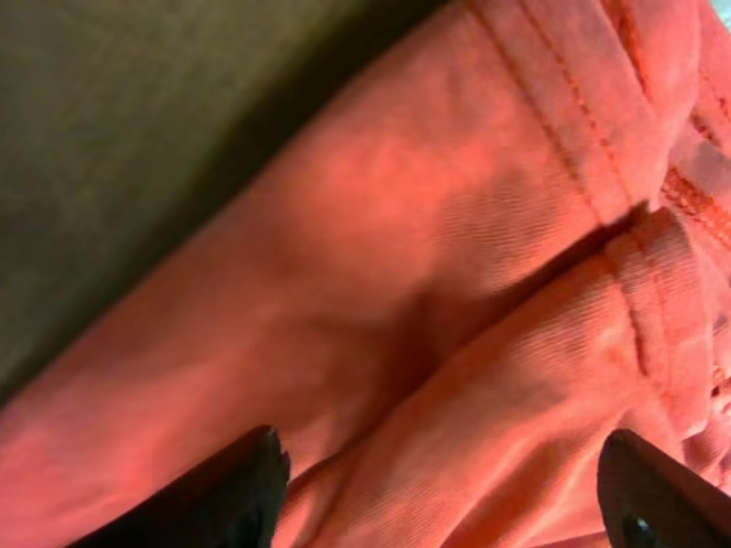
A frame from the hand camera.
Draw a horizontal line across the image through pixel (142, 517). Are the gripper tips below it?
no
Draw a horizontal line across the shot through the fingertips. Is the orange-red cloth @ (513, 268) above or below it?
above
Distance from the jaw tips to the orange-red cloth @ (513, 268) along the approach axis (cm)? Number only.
1.4
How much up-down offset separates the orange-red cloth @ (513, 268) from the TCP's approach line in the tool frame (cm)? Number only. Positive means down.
-3.3
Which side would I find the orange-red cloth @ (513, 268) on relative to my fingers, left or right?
right
